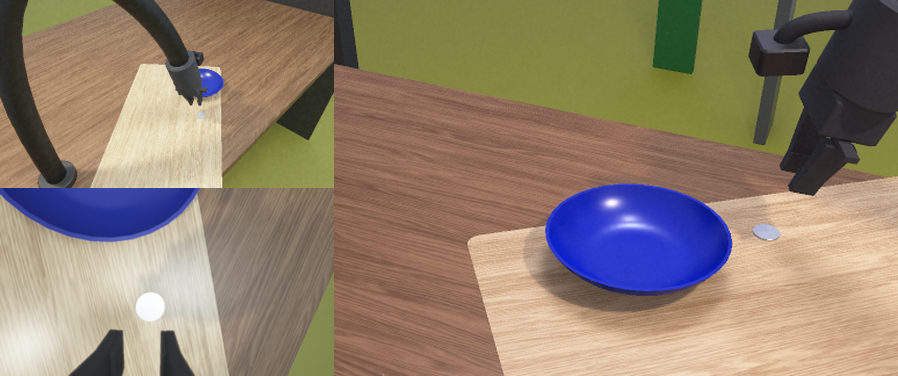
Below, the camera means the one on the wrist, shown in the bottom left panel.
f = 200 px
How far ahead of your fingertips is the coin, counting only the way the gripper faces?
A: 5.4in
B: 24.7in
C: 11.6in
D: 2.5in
D
